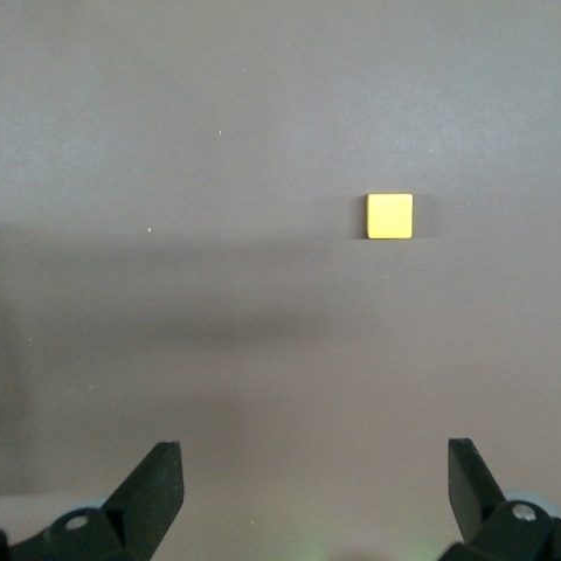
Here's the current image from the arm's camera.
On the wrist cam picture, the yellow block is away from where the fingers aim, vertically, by 101 mm up.
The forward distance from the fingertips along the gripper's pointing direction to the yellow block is 366 mm.
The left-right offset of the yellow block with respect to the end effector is 66 mm to the right.
